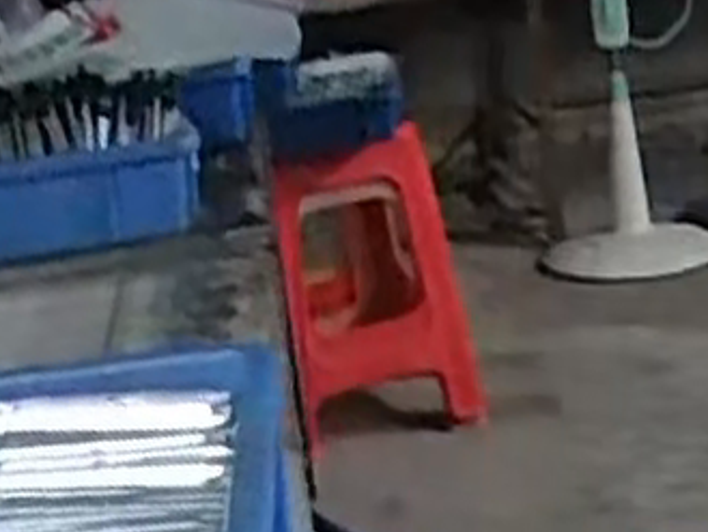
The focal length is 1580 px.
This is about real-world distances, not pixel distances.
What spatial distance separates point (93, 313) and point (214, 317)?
133 millimetres

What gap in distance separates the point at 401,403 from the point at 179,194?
162.3 centimetres

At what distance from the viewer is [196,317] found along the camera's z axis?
99.4 centimetres

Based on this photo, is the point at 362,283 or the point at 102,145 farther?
the point at 362,283

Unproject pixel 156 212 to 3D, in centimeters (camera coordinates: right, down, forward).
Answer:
(-15.0, -4.1, 119.4)

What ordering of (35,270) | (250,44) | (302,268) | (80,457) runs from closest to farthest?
(80,457) < (35,270) < (250,44) < (302,268)

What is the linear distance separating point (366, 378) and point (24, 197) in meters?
1.633

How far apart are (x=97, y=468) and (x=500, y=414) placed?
89.12 inches

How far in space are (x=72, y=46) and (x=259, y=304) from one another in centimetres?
58.4

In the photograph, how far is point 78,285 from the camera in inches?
44.57

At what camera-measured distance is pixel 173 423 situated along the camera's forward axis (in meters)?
0.583

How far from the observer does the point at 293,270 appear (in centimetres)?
259.5

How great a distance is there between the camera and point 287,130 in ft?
7.810

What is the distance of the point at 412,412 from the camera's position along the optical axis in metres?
2.797

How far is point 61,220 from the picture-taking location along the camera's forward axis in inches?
46.50

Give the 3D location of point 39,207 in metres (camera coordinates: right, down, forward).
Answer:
(-0.236, -0.044, 1.181)

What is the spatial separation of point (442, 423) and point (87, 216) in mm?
1690

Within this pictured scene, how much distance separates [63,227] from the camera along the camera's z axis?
118.1 cm

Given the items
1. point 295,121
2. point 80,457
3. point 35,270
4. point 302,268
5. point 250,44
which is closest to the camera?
point 80,457

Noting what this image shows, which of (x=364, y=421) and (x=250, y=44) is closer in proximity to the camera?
(x=250, y=44)

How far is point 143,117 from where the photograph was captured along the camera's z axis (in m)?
1.266

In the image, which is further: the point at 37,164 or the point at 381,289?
the point at 381,289

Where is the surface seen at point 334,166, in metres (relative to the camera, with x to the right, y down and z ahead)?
(-0.031, -0.160, 2.541)
